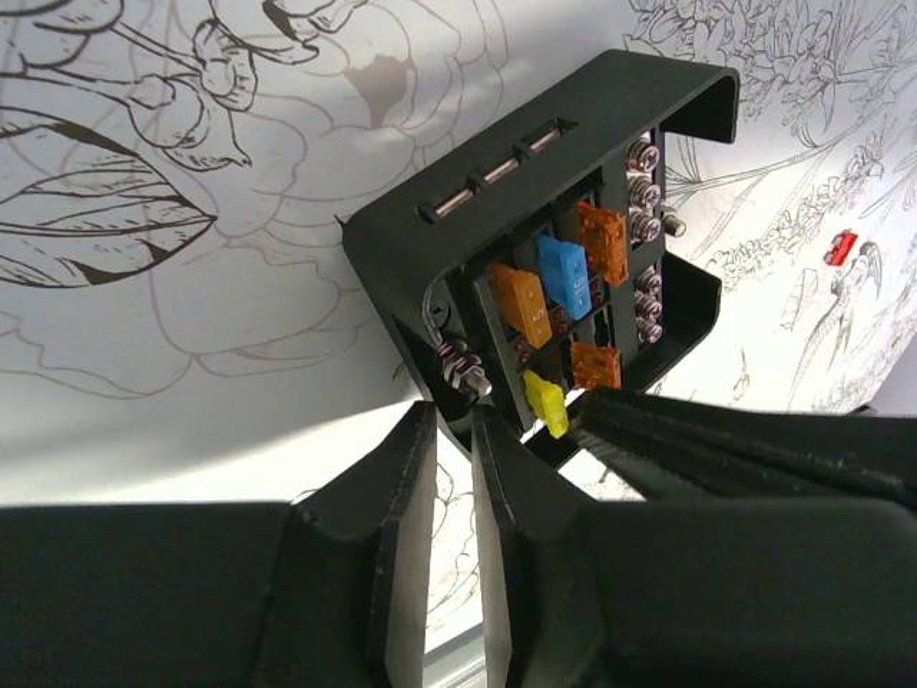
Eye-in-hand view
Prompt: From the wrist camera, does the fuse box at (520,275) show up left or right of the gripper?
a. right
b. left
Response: a.

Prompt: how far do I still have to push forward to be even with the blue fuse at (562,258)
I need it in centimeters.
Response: 0.6 cm

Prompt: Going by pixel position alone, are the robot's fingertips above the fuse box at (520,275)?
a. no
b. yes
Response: a.

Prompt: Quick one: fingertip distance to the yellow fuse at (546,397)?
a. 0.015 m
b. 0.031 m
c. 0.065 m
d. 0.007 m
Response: b.

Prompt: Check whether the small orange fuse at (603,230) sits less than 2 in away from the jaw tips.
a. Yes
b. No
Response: b.

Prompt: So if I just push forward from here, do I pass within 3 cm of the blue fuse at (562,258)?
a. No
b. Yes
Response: a.

